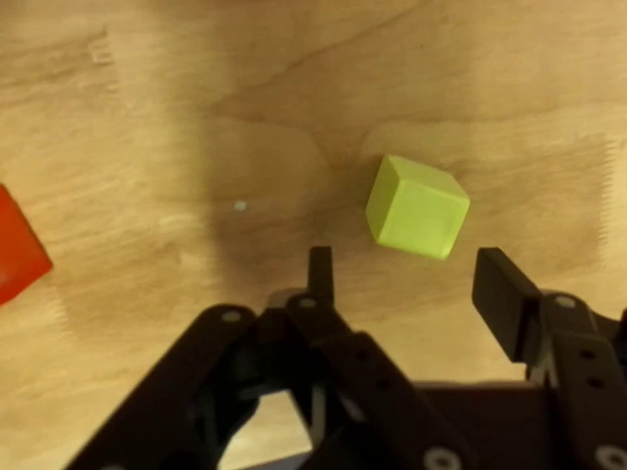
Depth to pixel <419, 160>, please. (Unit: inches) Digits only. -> 8.6
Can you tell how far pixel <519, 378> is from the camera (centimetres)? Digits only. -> 27.2
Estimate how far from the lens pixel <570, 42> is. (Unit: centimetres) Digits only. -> 21.0
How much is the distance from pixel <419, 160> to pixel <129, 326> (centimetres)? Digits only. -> 15.5
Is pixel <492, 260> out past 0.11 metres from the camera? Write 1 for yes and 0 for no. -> 1
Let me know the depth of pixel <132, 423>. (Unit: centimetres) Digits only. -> 8.3
